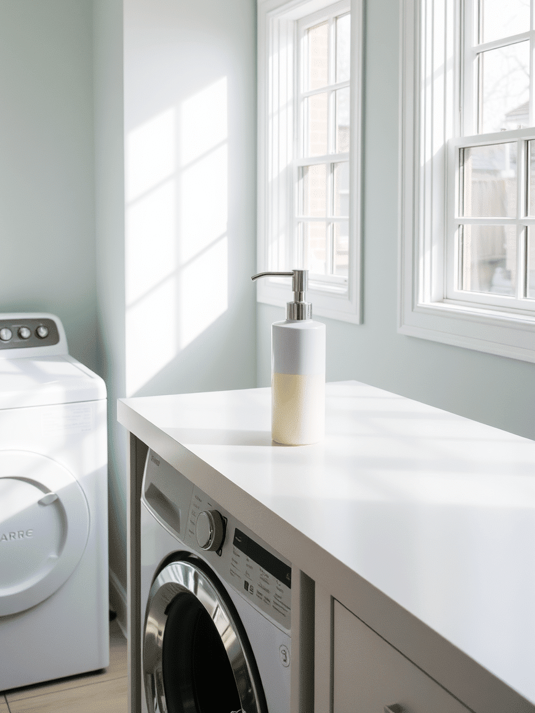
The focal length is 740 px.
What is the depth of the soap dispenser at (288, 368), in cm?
121.6
